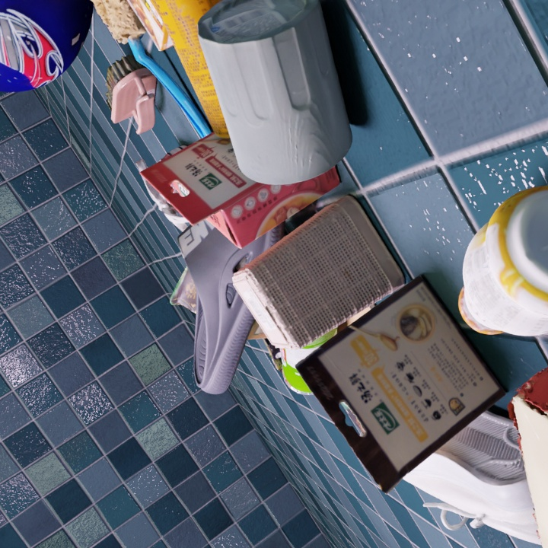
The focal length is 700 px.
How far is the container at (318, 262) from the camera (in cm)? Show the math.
Edges: (253, 316), (380, 236)
Real size across the line of sight ≈ 12.8 cm
Size in pixels = √((380 - 253)² + (316 - 236)²) = 150 px
Distance from the camera = focal length · real size / size in pixels = 700 · 12.8 / 150 = 59.7 cm
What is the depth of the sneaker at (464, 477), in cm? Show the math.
Edges: (403, 479), (527, 481)
Real size across the line of sight ≈ 10.4 cm
Size in pixels = √((527 - 403)² + (481 - 479)²) = 124 px
Distance from the camera = focal length · real size / size in pixels = 700 · 10.4 / 124 = 58.7 cm
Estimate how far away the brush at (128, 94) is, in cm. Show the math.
Edges: (136, 61), (136, 132)
Real size across the line of sight ≈ 9.3 cm
Size in pixels = 132 - 61 = 71 px
Distance from the camera = focal length · real size / size in pixels = 700 · 9.3 / 71 = 91.7 cm
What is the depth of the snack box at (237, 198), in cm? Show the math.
Edges: (140, 171), (339, 182)
Real size across the line of sight ≈ 16.7 cm
Size in pixels = √((339 - 140)² + (182 - 171)²) = 199 px
Distance from the camera = focal length · real size / size in pixels = 700 · 16.7 / 199 = 58.7 cm
